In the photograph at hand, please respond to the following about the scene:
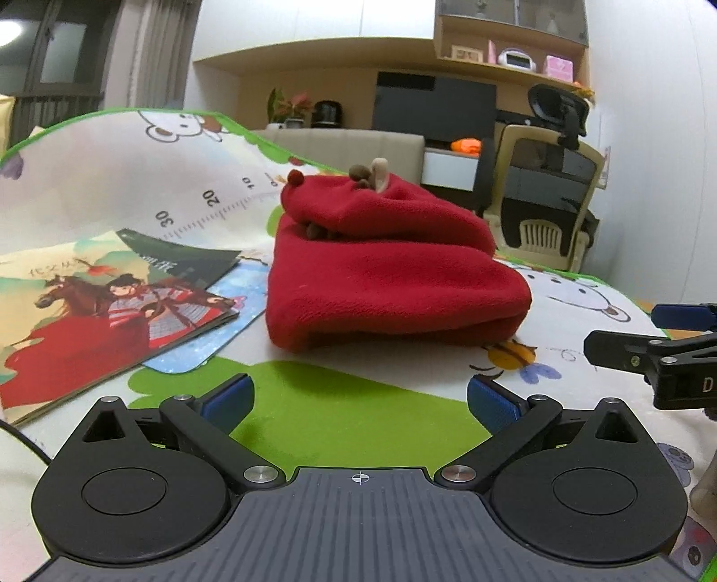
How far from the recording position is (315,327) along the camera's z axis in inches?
7.70

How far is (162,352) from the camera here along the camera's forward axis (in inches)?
8.01

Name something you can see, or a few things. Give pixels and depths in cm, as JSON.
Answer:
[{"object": "red garment", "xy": [395, 264], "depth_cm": 24.0}, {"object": "mat", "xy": [359, 421], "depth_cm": 17.3}]

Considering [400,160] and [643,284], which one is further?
[400,160]

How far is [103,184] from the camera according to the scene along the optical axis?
0.38 metres

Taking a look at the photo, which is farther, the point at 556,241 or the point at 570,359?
the point at 556,241

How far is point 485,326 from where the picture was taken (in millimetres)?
243

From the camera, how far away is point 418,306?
0.679ft

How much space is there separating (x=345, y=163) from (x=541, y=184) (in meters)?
0.86

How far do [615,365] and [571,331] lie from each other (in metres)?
0.19

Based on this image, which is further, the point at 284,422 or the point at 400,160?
the point at 400,160

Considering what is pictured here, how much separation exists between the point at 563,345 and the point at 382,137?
1.37 m

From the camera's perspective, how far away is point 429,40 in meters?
1.27

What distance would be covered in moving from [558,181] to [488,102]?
86.1cm

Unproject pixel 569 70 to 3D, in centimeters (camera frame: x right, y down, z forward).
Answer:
(122.8, -133.2, 132.7)

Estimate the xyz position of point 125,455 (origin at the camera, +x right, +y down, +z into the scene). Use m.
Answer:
(-0.052, 0.035, 0.054)

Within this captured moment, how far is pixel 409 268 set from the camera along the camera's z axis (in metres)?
0.24

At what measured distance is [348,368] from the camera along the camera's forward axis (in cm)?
22.0
